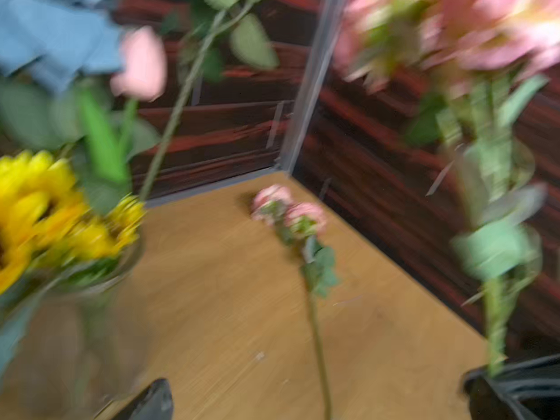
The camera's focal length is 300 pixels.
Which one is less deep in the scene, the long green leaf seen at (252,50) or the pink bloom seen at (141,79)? pink bloom
